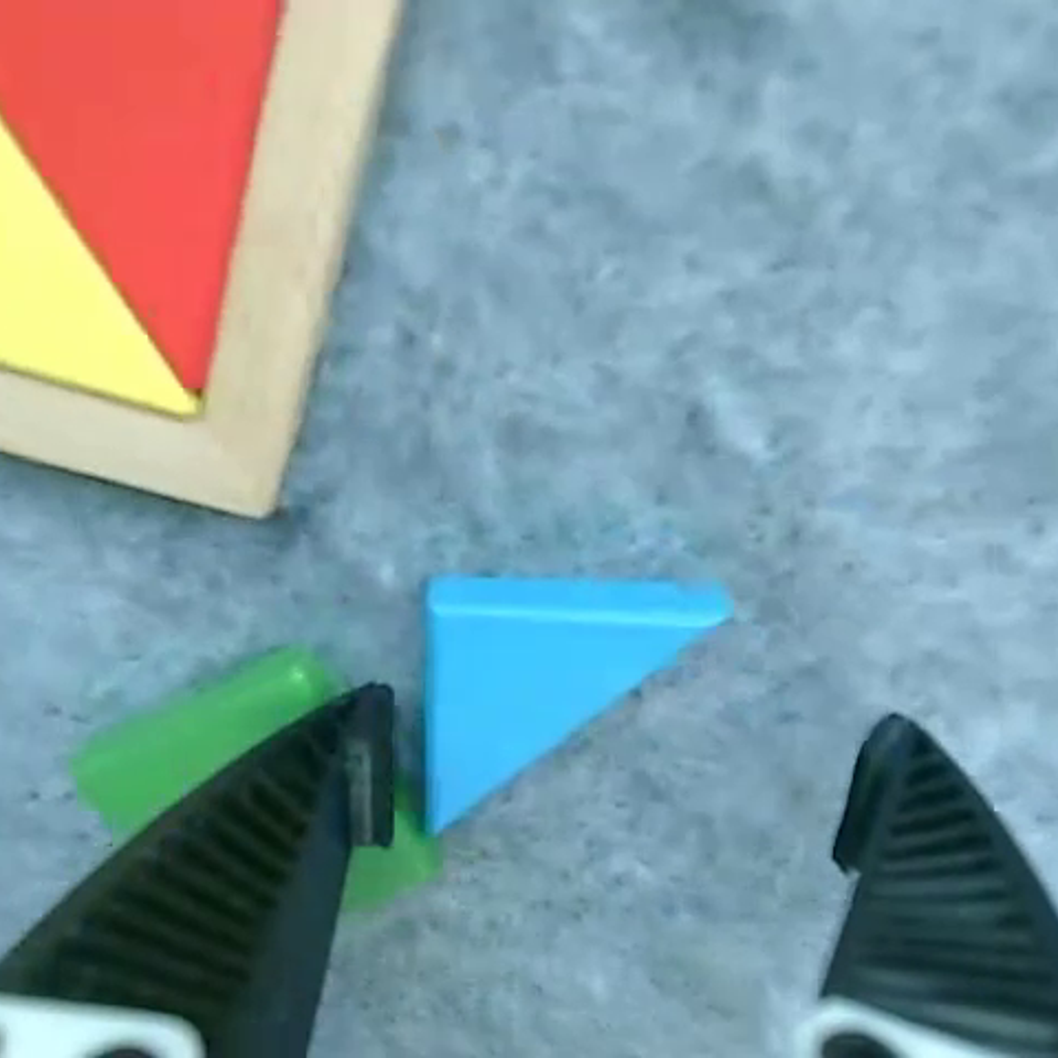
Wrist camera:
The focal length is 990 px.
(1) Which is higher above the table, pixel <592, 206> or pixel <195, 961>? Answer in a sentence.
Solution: It's pixel <195, 961>.
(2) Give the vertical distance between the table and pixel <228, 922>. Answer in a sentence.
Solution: Its height is 42mm.
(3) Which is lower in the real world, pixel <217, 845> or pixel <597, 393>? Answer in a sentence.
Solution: It's pixel <597, 393>.
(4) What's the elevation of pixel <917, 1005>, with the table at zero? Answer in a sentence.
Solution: It's 49mm up.
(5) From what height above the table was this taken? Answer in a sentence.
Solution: The camera is at 106mm.
